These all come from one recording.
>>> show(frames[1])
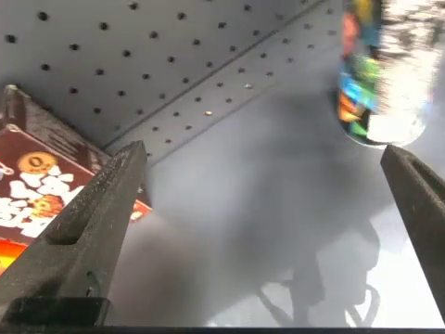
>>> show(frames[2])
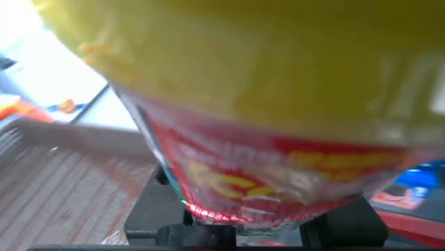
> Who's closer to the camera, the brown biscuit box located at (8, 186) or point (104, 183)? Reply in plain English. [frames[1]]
Point (104, 183) is closest.
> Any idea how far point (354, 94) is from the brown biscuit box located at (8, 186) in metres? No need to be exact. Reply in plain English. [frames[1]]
Roughly 0.24m.
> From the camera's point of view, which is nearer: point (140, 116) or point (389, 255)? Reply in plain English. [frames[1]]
Point (389, 255) is nearer the lens.
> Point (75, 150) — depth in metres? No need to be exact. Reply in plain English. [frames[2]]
Close to 0.56m.
